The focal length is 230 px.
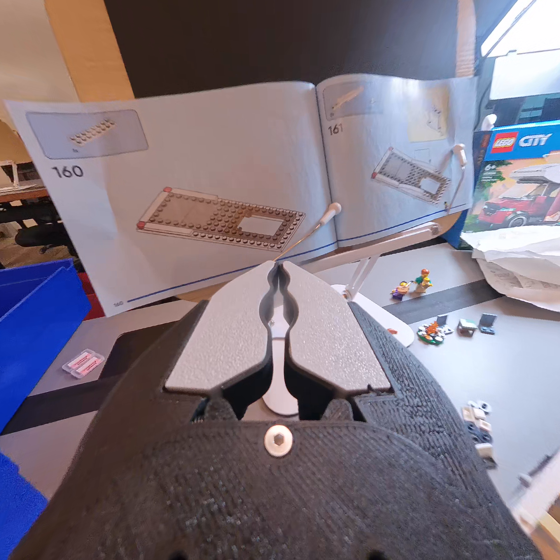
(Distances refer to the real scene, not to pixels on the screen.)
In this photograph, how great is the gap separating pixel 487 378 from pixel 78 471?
35.8cm

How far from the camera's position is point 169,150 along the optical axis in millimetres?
156

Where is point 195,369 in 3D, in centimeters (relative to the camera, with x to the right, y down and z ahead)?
(-2.5, 2.6, 6.9)

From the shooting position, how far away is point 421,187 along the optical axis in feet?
0.76

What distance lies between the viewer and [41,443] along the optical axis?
0.25m

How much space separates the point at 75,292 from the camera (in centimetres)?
41.3

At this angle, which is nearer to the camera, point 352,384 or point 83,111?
point 352,384

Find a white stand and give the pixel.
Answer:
(373,248)

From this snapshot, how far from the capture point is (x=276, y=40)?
0.17 metres

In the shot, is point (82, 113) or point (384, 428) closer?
point (384, 428)

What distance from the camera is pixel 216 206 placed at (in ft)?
0.56

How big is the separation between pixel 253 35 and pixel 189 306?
379mm

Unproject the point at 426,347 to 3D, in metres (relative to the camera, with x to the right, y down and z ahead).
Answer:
(0.193, 0.089, 0.309)

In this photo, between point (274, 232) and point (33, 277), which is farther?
point (33, 277)

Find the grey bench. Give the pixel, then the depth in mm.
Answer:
(500, 379), 263 mm

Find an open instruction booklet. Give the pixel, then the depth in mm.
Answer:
(212,169), 165 mm

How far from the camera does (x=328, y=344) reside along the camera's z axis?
0.253ft

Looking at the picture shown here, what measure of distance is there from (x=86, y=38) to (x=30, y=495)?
33.3cm

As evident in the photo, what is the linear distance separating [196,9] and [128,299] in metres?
0.19

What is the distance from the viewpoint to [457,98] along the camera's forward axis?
231 millimetres
